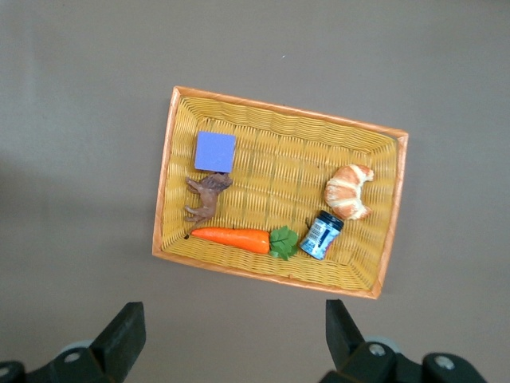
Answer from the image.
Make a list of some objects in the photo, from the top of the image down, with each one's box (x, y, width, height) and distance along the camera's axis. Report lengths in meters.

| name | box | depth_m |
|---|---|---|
| yellow wicker basket | [153, 87, 255, 211] | 0.561 |
| blue block | [194, 132, 41, 41] | 0.497 |
| croissant | [324, 164, 50, 55] | 0.522 |
| brown toy animal | [184, 172, 49, 62] | 0.537 |
| blue jar | [300, 211, 43, 49] | 0.530 |
| orange carrot | [190, 227, 80, 27] | 0.541 |

